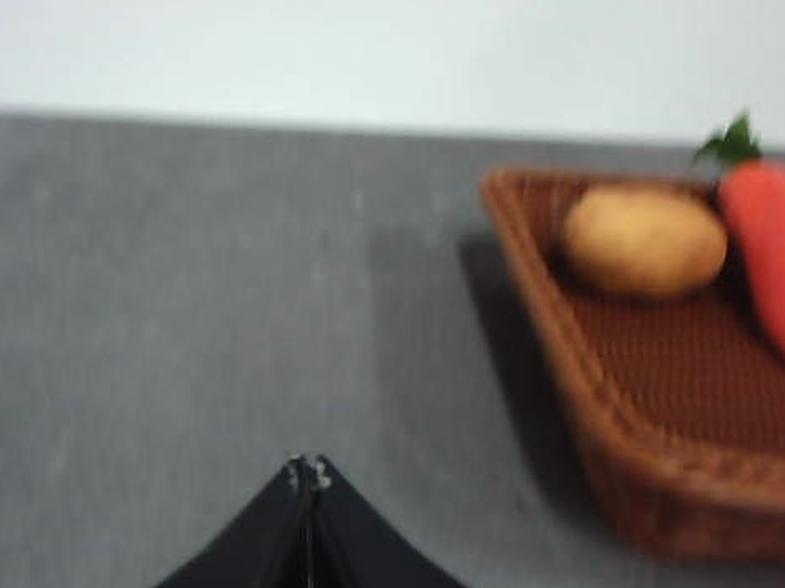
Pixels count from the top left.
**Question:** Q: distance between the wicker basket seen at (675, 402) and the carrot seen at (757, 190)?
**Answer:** ~0.158 meters

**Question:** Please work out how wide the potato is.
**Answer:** ~0.084 meters

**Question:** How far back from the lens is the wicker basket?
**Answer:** ~0.346 meters

